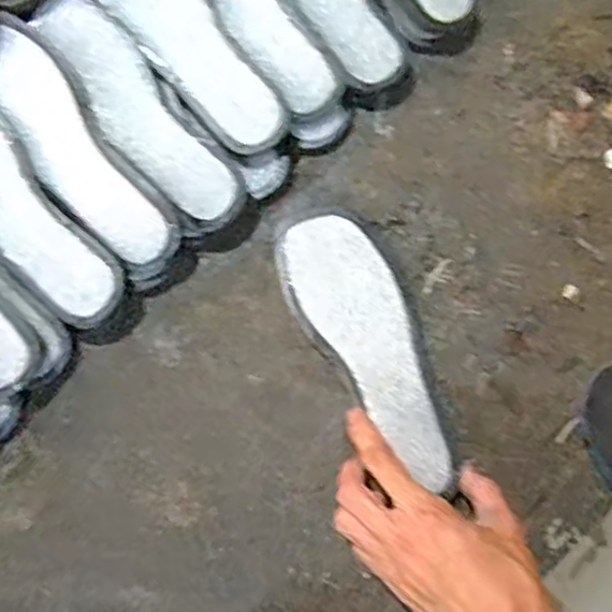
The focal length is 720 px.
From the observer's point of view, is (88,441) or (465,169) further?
(465,169)

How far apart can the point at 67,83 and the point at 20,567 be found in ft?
1.213

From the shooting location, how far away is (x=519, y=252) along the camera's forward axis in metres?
0.594

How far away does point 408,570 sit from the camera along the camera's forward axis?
46.4cm

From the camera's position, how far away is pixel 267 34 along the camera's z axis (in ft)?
1.906

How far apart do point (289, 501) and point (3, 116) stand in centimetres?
37.0

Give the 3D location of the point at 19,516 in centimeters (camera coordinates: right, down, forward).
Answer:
(-21.8, 16.0, 54.0)

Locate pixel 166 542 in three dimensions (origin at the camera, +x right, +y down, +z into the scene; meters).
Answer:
(-0.105, 0.177, 0.540)

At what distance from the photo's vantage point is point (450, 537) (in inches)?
17.77

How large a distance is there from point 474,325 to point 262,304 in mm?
168

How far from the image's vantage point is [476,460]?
54.6 cm

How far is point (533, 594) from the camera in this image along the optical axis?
0.441m

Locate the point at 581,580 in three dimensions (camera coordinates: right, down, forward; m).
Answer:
(0.190, 0.190, 0.523)

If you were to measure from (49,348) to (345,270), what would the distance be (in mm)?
238

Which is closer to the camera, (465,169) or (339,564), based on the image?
(339,564)

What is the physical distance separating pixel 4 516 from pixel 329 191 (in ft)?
1.188

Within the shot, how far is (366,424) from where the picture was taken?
50.4 cm

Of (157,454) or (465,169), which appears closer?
(157,454)

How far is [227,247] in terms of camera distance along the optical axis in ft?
1.917

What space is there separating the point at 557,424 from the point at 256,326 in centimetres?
24.2

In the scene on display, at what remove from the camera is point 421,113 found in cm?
62.0
